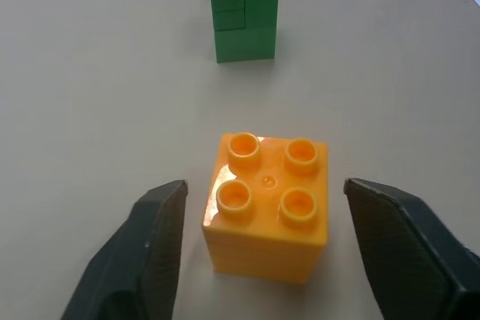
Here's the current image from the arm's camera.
Distance from camera: which is greater, the green cube at (x=239, y=13) or the yellow-orange cube at (x=269, y=206)? Format: JSON -> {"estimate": "green cube"}
What gripper opening do I need for the yellow-orange cube at (x=269, y=206)? Give it in cm. Format: JSON -> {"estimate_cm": 3.2}
